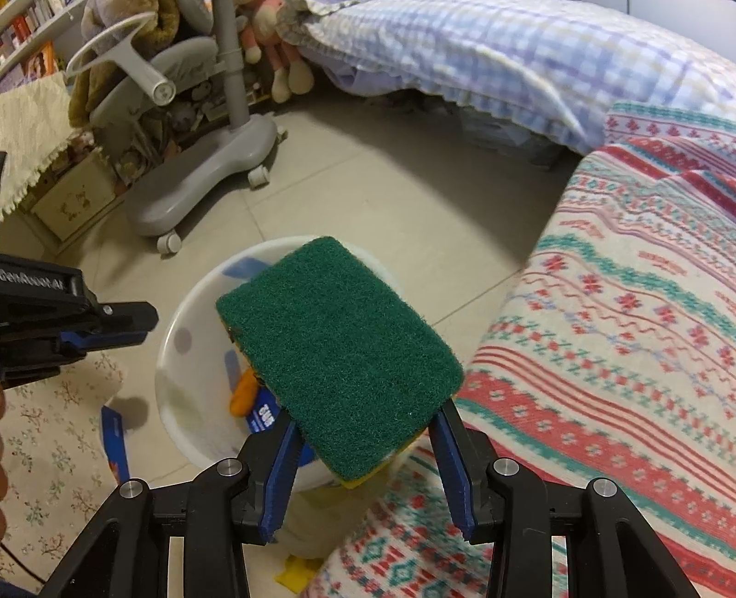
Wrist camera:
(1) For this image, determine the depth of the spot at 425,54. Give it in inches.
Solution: 19.3
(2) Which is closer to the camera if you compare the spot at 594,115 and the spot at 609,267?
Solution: spot at 609,267
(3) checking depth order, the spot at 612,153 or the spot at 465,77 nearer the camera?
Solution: spot at 612,153
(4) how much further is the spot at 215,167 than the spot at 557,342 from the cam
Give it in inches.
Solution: 24.3
